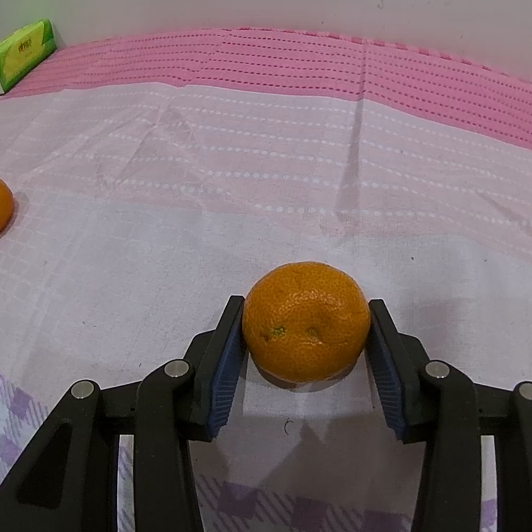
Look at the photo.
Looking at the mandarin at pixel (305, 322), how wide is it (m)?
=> 0.041
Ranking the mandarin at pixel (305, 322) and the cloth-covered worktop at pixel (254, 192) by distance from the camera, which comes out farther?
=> cloth-covered worktop
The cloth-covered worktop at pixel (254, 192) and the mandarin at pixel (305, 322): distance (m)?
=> 0.089
